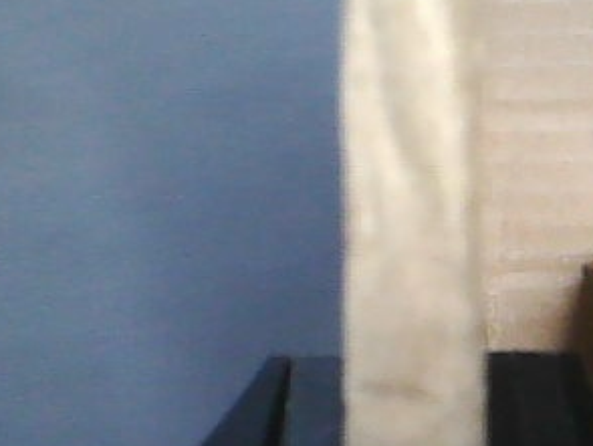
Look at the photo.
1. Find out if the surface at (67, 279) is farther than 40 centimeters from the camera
yes
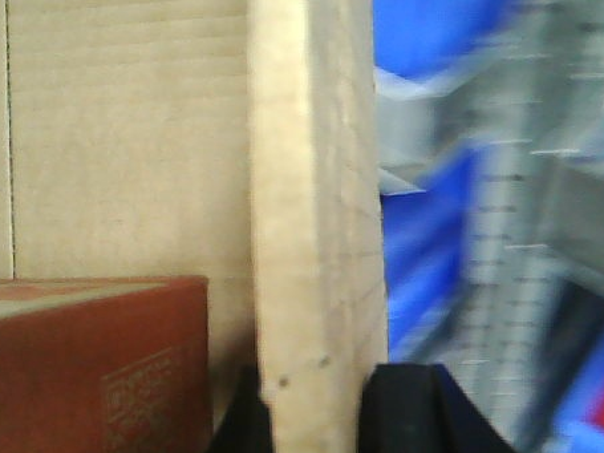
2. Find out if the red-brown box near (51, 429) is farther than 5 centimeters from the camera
yes
